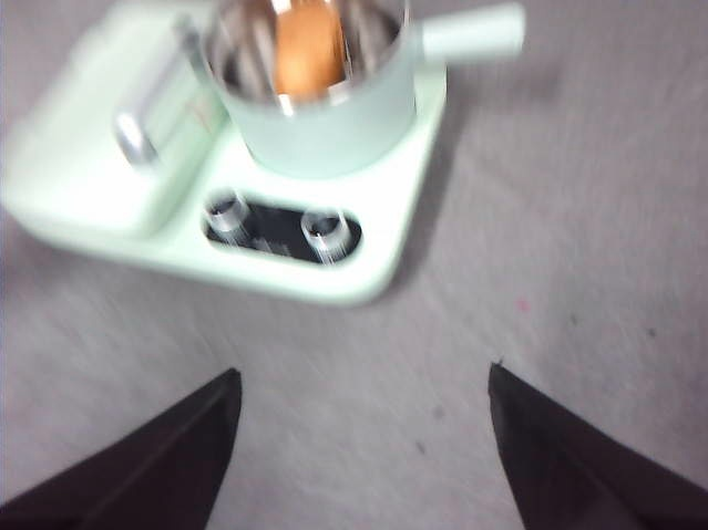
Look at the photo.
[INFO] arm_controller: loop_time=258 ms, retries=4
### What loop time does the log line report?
The log line reports a loop time of 258 ms.

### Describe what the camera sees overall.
A pale mint-green toy-like cooking set with two silver knobs sits on a greyish surface, and a pot with a handle rests on it with an orange-brown object inside. Two dark gripper fingers reach in from the bottom corners. The picture is blurry, especially near the top.

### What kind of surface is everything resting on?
A greyish surface with small specks

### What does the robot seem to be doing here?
Possibly moving food into or out of a pot

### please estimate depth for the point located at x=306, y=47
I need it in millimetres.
Maybe 362 mm.

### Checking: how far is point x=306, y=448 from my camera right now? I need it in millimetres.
The depth is 363 mm.

